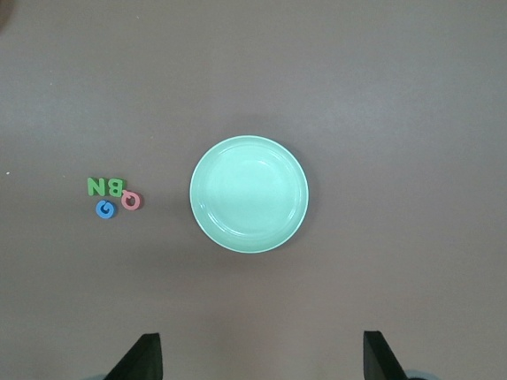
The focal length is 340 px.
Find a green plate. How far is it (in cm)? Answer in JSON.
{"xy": [249, 192], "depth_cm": 59.3}
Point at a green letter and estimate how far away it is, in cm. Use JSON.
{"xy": [99, 187], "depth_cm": 59.3}
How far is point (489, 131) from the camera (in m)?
0.569
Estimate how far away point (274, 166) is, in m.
0.584
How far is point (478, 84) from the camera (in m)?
0.556
